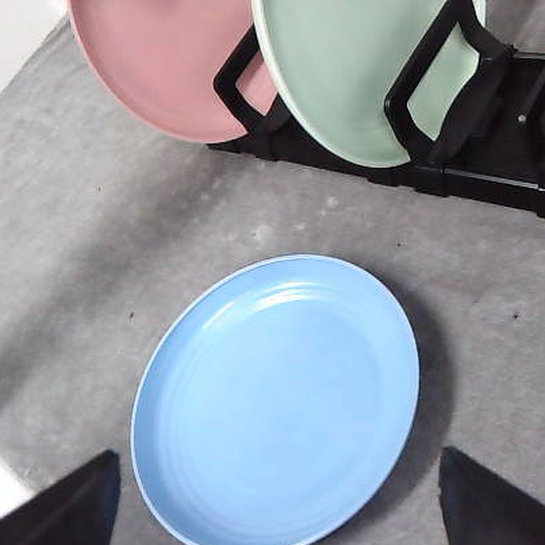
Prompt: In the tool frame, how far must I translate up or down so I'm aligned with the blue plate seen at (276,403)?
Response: down by 4.7 in

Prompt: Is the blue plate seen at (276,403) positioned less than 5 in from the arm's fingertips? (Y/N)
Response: N

